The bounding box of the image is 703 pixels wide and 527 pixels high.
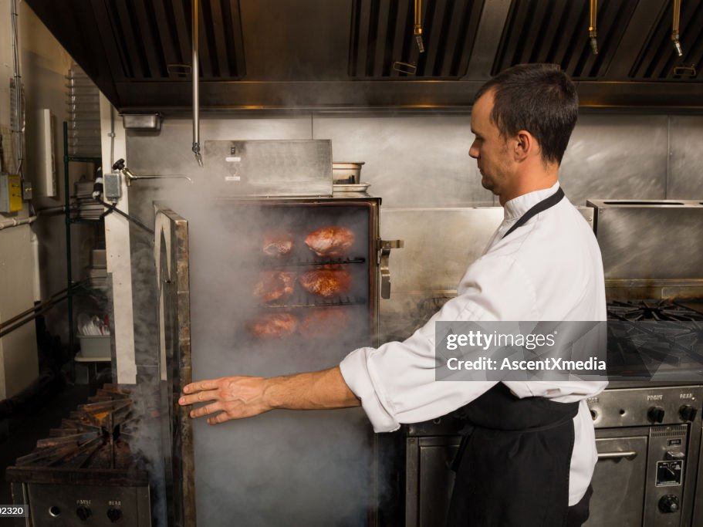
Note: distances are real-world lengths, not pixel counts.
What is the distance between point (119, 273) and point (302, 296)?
1.22 meters

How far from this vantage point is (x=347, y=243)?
101 inches

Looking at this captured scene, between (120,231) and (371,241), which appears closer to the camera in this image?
(371,241)

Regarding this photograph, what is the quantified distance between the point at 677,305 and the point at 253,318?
7.08ft

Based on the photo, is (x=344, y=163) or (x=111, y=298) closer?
(x=344, y=163)

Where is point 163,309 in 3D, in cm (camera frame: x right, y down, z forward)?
(-62, 15, 188)

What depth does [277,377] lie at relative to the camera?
4.57 ft

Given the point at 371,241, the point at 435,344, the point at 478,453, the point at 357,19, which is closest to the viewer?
the point at 435,344

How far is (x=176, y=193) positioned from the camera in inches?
118

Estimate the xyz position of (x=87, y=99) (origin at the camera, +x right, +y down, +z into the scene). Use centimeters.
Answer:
(-238, -148, 515)

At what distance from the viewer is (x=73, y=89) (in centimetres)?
519

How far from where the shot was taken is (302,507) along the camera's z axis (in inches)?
95.6

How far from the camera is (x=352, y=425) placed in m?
2.42

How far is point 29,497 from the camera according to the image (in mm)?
1984

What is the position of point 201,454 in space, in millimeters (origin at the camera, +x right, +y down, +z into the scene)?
(-599, 762, 2263)

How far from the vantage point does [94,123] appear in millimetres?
5023

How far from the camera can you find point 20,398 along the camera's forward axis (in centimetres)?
403

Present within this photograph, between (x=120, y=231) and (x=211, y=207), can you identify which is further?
(x=120, y=231)

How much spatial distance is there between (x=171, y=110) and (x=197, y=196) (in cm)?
87

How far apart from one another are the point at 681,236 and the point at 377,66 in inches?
73.4

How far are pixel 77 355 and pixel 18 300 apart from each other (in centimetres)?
72

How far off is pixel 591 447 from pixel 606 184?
205 centimetres

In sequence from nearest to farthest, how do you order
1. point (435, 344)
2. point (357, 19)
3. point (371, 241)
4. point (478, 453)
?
point (435, 344)
point (478, 453)
point (371, 241)
point (357, 19)
